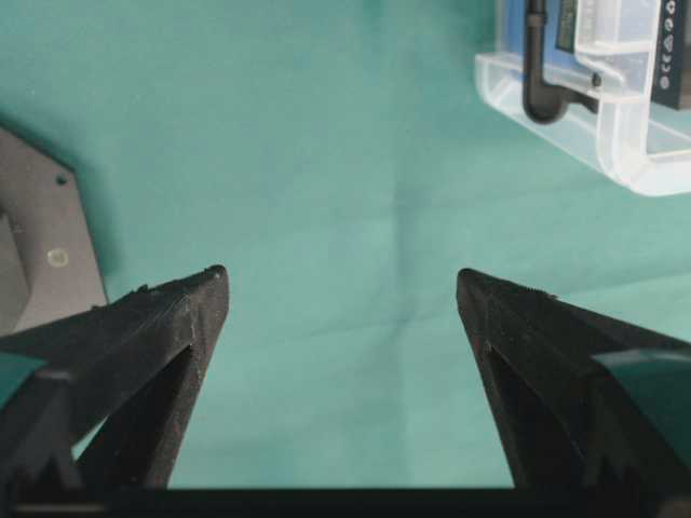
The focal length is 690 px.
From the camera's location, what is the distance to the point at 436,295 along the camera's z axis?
46.9 cm

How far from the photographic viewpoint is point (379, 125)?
41.4cm

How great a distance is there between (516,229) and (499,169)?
0.149 feet

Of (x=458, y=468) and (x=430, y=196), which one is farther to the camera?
(x=458, y=468)

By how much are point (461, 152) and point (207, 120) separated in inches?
6.21

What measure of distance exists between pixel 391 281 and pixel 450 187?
0.240ft

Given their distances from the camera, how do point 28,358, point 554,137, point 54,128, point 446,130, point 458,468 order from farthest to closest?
point 458,468 → point 446,130 → point 54,128 → point 554,137 → point 28,358

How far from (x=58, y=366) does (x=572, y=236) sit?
0.427 meters

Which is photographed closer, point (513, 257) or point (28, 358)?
point (28, 358)

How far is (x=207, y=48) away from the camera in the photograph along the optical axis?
0.377 m

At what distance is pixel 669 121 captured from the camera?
32.4 cm

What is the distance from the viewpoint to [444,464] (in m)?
0.532

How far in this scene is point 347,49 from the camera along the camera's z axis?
0.393 metres

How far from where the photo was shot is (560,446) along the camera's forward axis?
126mm

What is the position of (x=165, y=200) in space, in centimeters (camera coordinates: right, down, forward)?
(-10.0, -3.2, 40.6)

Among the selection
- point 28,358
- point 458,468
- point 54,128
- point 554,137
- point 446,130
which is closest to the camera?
point 28,358

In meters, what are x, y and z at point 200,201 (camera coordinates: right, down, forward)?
(-0.080, -0.031, 0.411)

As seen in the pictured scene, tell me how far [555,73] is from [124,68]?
224 mm

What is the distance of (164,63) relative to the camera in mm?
376

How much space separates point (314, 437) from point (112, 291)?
18.1 cm

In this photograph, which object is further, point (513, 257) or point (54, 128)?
point (513, 257)

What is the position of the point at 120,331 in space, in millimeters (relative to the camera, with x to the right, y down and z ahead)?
(-36, 13, 115)

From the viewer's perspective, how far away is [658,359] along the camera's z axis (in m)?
0.097
